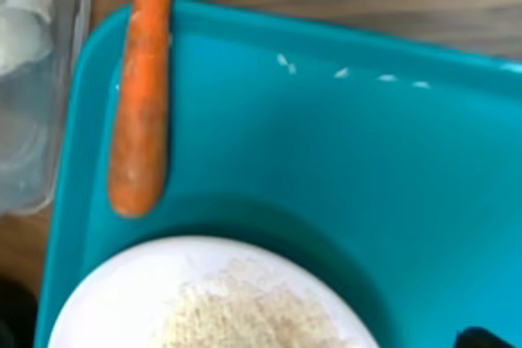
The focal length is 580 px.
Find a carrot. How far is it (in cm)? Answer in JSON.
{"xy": [135, 178], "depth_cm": 26.8}
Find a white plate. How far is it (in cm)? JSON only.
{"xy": [116, 308], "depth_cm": 30.5}
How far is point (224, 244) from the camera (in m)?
0.277
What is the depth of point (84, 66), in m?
0.282
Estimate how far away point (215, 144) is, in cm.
28.7
